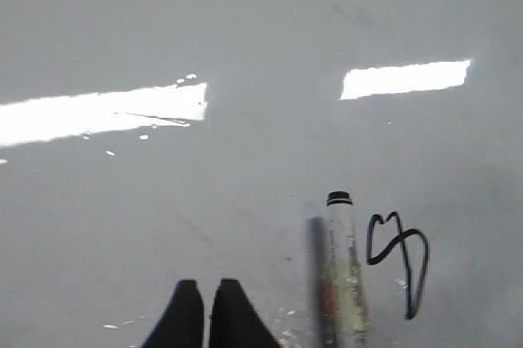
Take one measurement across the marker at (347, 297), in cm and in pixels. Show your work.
Physical span ≈ 1.8 cm
Endpoints: (333, 299), (364, 295)
Apparent span = √((364 − 333)² + (299 − 295)²) = 31 px
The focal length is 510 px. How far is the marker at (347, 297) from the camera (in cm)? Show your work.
Distance = focal length × physical span / apparent span = 510 × 1.8 / 31 = 29.6 cm
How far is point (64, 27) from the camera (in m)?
0.29
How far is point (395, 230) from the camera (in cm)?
35.5
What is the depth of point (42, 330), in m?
0.23
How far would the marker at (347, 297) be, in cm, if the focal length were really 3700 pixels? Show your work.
Distance = focal length × physical span / apparent span = 3700 × 1.8 / 31 = 214.8 cm
